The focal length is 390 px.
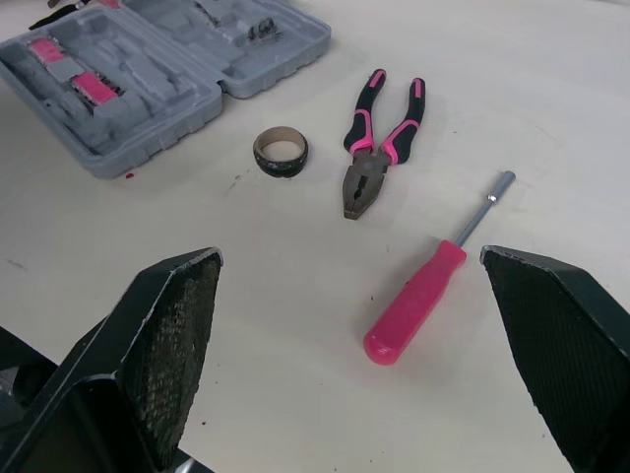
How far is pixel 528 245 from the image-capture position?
247 millimetres

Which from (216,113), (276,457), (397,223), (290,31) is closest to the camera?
(276,457)

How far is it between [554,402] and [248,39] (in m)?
0.390

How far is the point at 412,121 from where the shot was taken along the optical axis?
0.954 feet

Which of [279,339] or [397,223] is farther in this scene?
[397,223]

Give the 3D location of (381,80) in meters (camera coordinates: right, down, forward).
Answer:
(0.055, -0.132, 0.329)

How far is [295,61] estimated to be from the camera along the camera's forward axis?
1.129 feet

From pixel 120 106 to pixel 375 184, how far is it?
0.685 feet

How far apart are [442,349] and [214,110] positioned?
0.788 ft

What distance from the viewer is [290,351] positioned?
0.692ft

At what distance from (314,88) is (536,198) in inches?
7.87

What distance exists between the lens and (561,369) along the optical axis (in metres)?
0.070

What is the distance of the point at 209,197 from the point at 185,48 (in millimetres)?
169

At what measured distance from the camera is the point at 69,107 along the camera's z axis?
305 millimetres

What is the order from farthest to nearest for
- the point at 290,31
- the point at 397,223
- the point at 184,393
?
the point at 290,31, the point at 397,223, the point at 184,393

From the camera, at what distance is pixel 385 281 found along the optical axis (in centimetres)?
23.4

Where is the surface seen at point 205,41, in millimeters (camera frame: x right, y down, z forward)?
(-107, -184, 367)

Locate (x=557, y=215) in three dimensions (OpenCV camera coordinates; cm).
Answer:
(16.4, -1.4, 26.2)

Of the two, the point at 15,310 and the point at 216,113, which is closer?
the point at 15,310

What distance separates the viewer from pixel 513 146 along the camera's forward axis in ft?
0.978

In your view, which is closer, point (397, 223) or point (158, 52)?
point (397, 223)

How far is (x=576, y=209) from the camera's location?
0.868ft

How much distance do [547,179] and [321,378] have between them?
0.216m
